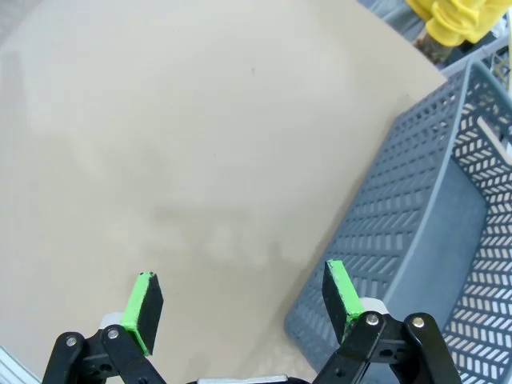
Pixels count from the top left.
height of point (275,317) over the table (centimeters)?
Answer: 0.0 centimetres
